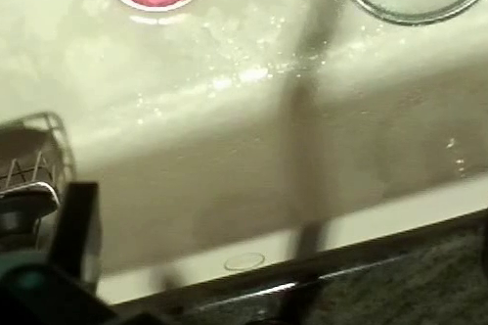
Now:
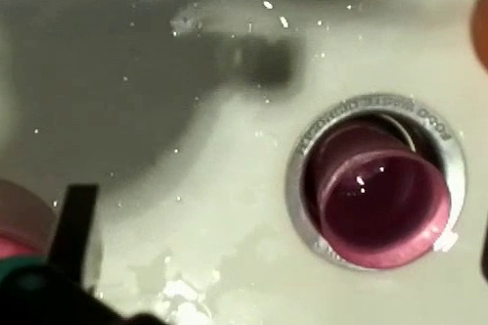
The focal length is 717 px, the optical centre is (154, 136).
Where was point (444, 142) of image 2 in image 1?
out of view
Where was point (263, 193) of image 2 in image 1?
out of view
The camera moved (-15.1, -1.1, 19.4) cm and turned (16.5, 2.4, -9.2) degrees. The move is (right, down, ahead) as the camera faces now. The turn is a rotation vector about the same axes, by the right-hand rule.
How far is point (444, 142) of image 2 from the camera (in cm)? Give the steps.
In image 1: out of view, so can't triangulate
Depth ≈ 44.2 cm
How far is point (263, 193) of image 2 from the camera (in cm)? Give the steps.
In image 1: out of view, so can't triangulate
Depth ≈ 44.6 cm
